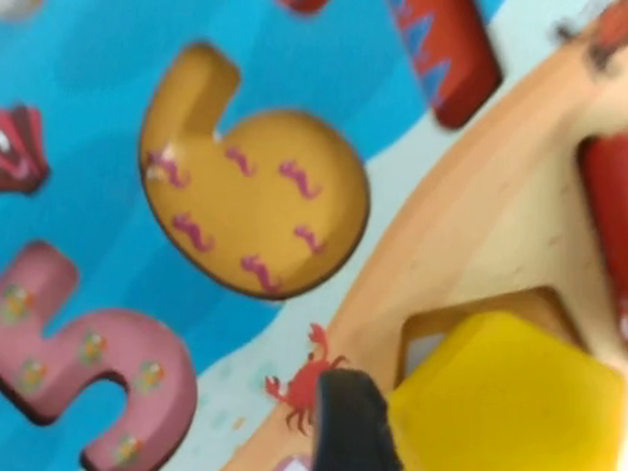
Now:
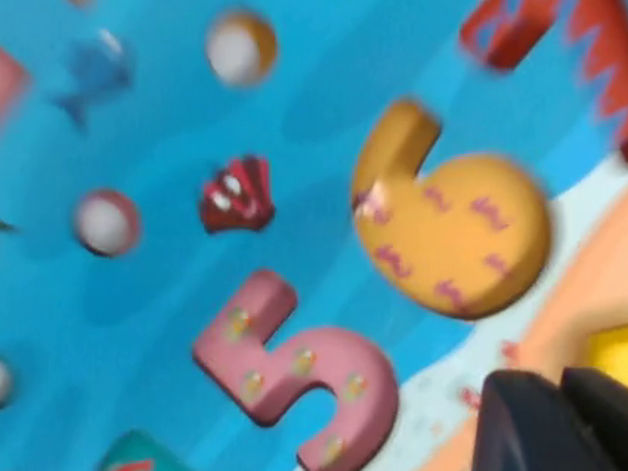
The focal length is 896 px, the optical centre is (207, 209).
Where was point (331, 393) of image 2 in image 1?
[121, 384]
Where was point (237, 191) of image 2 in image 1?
[4, 147]
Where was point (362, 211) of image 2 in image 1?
[155, 174]
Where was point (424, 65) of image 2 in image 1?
[220, 4]
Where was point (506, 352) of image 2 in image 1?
[315, 336]
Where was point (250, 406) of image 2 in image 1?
[29, 400]
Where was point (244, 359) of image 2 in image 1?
[21, 345]
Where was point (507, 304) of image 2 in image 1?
[318, 282]
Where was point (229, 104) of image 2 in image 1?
out of view
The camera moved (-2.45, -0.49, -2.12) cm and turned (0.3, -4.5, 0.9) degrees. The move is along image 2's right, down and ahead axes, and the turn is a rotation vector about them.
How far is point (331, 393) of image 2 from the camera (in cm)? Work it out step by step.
Same point in image 1: (121, 384)
Lens distortion: small
With the camera's turn undone = (121, 384) rotated by (-0.3, 4.5, -0.9) degrees = (194, 389)
Parallax in x = 194 - 331 = -137 px
Pixels from centre = 194 - 207 = -13 px
Depth = (focal length · move right - pixels from centre · move ahead) / parallax = (896 · (-2.45) - (-13) · (-2.12)) / (-137) = (-2195.2 - 27.56) / (-137) = -2222.76 / (-137) = 16.2 cm
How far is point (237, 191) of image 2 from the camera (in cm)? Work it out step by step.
Same point in image 1: (4, 147)
Lens distortion: small
With the camera's turn undone = (4, 147) rotated by (-0.3, 4.5, -0.9) degrees = (76, 155)
Parallax in x = 76 - 237 = -161 px
Pixels from centre = 76 - 207 = -131 px
Depth = (focal length · move right - pixels from centre · move ahead) / parallax = (896 · (-2.45) - (-131) · (-2.12)) / (-161) = (-2195.2 - 277.72) / (-161) = -2472.92 / (-161) = 15.4 cm
